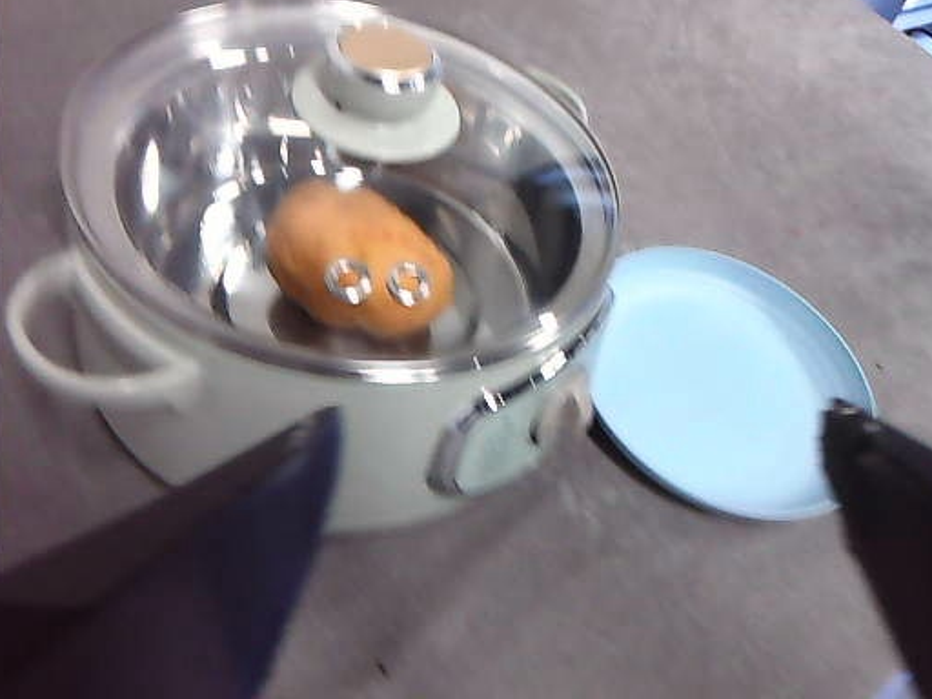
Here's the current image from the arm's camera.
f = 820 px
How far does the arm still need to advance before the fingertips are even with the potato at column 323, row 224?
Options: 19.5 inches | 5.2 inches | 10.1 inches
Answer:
10.1 inches
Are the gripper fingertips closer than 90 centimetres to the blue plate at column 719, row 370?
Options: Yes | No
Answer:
Yes
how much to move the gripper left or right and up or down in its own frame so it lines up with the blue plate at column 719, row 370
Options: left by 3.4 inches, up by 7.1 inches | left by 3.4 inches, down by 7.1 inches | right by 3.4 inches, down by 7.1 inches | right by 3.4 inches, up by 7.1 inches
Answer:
right by 3.4 inches, down by 7.1 inches
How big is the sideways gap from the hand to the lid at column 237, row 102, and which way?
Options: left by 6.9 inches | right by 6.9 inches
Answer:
left by 6.9 inches
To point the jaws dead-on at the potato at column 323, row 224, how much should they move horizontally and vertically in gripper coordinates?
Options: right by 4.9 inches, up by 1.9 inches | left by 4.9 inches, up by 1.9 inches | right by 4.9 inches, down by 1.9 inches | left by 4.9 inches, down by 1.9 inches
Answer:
left by 4.9 inches, down by 1.9 inches
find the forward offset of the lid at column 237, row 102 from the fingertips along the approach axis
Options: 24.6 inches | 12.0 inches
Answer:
12.0 inches
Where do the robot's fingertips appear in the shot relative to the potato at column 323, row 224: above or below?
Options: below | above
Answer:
below
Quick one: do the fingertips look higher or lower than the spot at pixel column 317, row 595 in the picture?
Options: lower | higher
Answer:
higher
